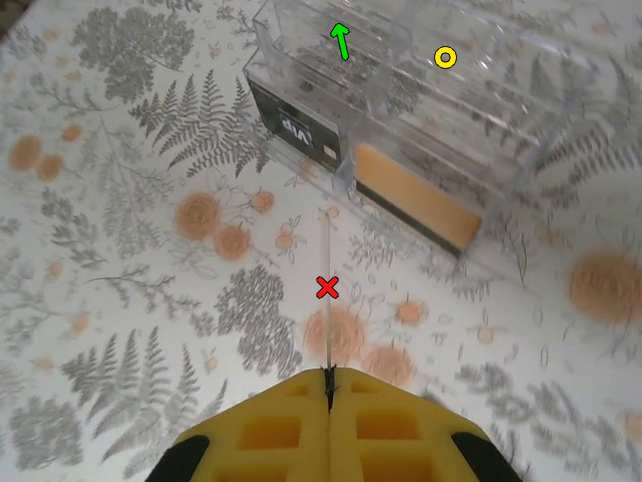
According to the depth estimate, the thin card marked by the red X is 0.277 meters from the camera.
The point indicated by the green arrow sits 0.334 meters from the camera.
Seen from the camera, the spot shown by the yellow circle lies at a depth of 0.302 meters.
